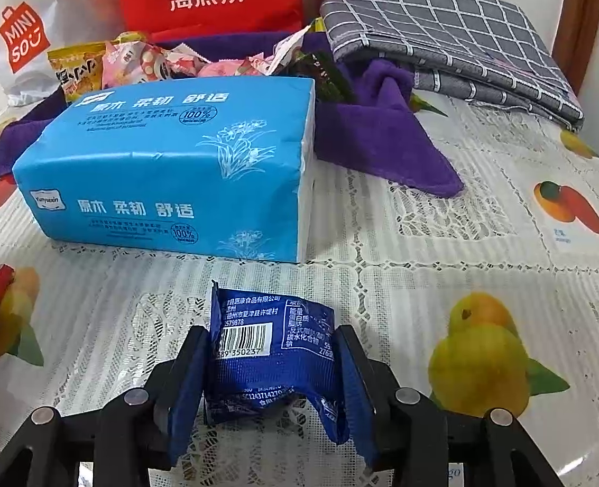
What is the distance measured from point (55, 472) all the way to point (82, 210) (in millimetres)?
130

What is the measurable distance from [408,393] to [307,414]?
4.4 centimetres

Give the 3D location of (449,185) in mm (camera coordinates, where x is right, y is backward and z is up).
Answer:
(92, -184, 36)

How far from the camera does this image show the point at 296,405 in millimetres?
107

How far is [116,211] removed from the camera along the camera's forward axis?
0.14 m

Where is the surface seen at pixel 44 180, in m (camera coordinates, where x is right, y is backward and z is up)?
(-0.127, -0.124, 0.033)

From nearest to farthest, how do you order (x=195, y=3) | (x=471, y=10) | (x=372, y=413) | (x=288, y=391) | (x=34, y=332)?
(x=372, y=413)
(x=288, y=391)
(x=34, y=332)
(x=195, y=3)
(x=471, y=10)

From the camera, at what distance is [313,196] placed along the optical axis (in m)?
0.18

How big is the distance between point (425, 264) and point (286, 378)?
3.74 inches

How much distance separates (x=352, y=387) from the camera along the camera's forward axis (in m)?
0.08

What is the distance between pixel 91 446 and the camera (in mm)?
56

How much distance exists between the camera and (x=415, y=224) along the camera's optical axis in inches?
6.73

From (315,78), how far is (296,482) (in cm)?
21.7

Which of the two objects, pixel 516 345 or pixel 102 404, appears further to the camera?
pixel 516 345

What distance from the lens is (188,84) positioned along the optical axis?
0.502 ft

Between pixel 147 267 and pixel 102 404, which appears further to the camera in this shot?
pixel 147 267

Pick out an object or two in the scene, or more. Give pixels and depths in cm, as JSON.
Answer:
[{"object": "blue snack packet", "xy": [275, 347], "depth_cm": 10.0}, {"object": "blue tissue pack", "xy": [180, 177], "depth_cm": 12.0}]

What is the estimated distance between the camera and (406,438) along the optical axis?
0.06 m
